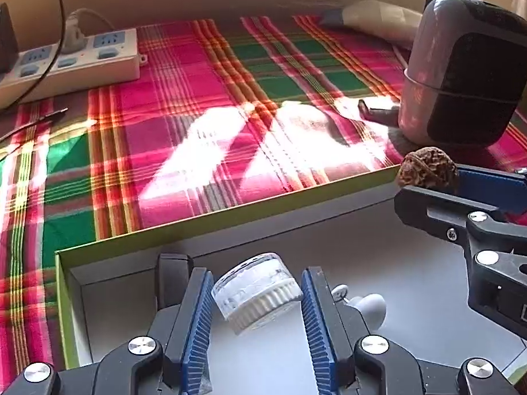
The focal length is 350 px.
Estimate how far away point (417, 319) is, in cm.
17.6
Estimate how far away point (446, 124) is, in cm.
24.9
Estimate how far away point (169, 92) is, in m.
0.30
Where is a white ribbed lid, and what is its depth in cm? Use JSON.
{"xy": [256, 298], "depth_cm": 10.3}
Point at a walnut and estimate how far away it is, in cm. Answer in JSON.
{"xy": [426, 169], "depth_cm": 14.8}
